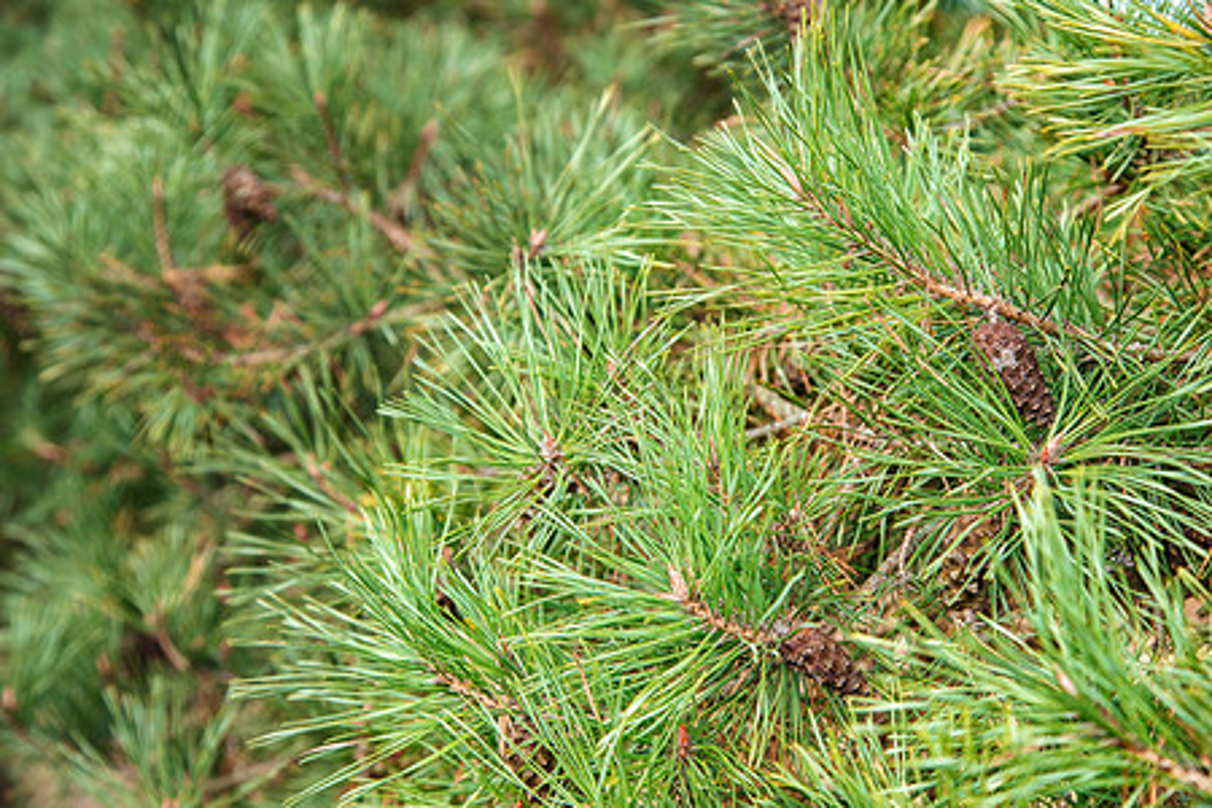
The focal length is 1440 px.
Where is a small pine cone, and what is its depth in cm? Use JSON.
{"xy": [1016, 370], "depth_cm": 54.9}
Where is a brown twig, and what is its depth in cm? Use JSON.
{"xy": [960, 294], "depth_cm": 56.8}
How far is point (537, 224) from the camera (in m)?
0.742
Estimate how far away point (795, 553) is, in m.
0.592
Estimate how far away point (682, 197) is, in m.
0.632
